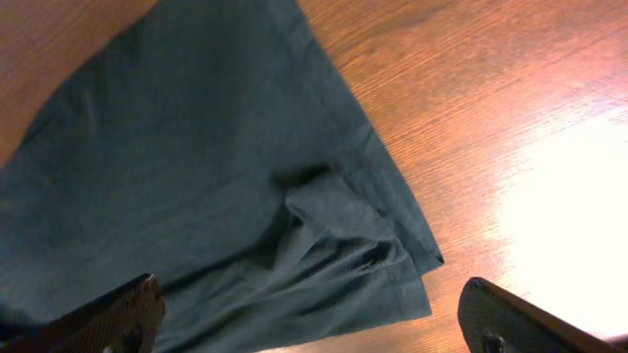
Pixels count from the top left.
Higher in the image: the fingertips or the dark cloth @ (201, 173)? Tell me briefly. In the image, the dark cloth @ (201, 173) appears higher than the fingertips.
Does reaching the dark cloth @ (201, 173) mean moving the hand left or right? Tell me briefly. That's left.
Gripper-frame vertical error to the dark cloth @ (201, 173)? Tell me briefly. Move 5.8 centimeters down.
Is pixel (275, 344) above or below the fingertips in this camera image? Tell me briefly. Pixel (275, 344) appears below the fingertips in the camera image.
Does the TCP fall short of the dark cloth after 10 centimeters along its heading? Yes.
